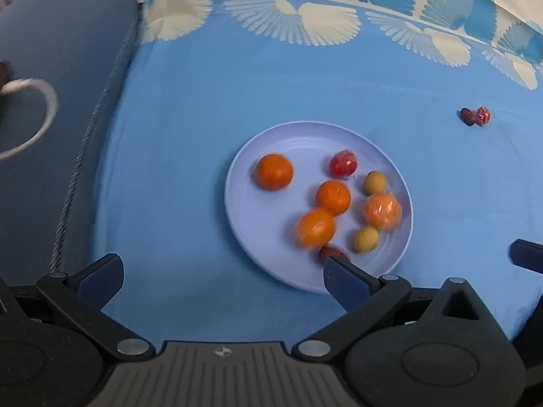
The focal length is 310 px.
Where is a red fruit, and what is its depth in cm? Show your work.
Location: (343, 162)
Edges: (328, 164), (357, 164)
Apparent size = 357 - 328 = 29 px
Actual size ~ 3.2 cm
Distance = focal length * actual size / apparent size = 310 * 3.2 / 29 = 34.2 cm
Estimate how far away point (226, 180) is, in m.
0.336
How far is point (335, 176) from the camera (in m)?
0.328
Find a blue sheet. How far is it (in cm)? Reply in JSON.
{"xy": [488, 187], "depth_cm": 32.4}
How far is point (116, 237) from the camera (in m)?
0.289
